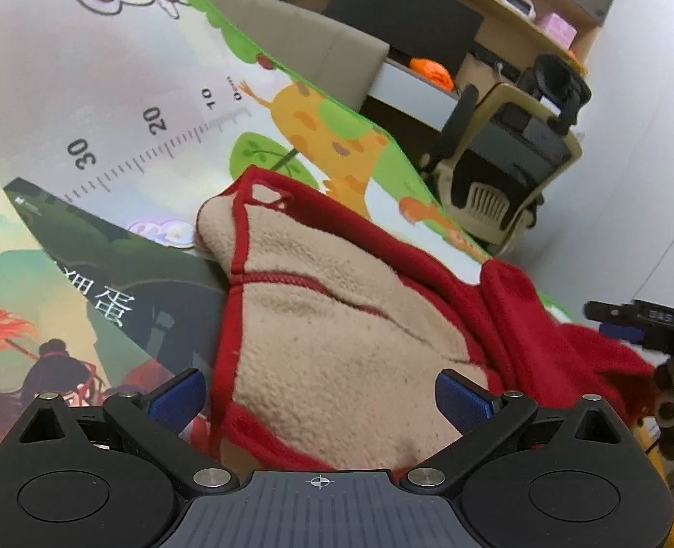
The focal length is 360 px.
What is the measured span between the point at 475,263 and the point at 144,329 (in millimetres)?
560

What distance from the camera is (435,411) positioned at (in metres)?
0.19

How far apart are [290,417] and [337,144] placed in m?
0.59

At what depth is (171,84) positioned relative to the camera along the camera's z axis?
35.0 centimetres

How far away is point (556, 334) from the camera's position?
34.3cm

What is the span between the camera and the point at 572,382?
27.7 cm

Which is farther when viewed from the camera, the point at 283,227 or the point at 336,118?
the point at 336,118

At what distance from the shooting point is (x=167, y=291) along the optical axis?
0.22m

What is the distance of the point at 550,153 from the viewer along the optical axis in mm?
1055

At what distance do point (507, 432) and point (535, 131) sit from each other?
1.19 metres

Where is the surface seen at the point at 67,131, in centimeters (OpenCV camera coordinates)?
(-23.6, -13.0, 23.8)

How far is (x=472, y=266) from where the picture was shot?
23.50 inches

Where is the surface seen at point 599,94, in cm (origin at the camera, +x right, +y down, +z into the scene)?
(122.4, -83.7, 119.8)

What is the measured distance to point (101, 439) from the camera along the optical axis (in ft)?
0.25

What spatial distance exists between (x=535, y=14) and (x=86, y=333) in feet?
7.30

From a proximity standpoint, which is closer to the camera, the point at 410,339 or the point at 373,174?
the point at 410,339

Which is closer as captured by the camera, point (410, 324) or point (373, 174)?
point (410, 324)
